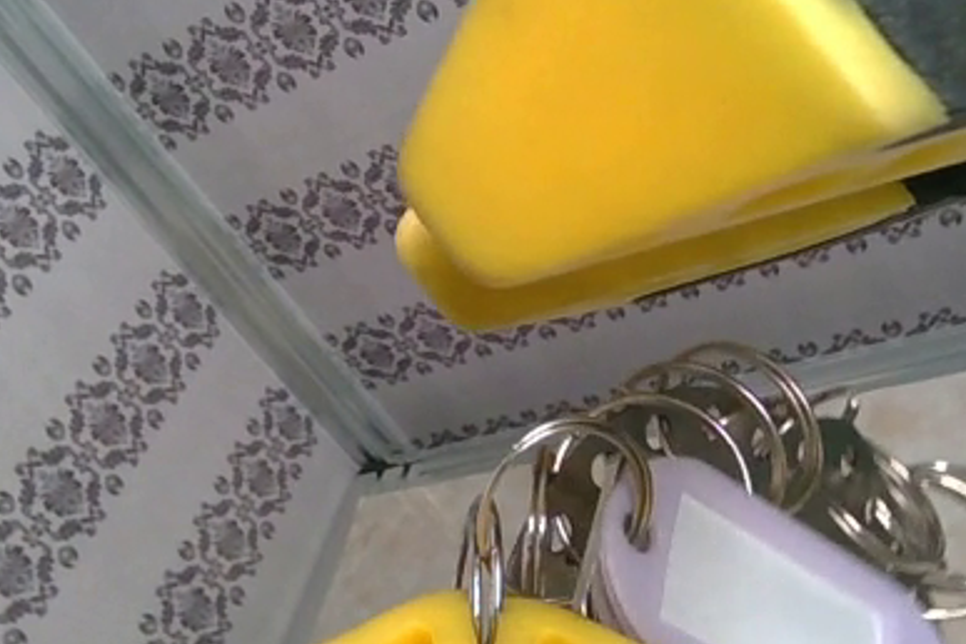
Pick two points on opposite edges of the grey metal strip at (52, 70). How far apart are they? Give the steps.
Actual size ≈ 4.7 cm
Edges: (30, 91), (80, 46)
Size in pixels = √((80 - 30)² + (91 - 46)²) = 67 px
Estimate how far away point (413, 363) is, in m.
0.827
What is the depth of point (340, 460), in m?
0.866
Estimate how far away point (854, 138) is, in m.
0.062
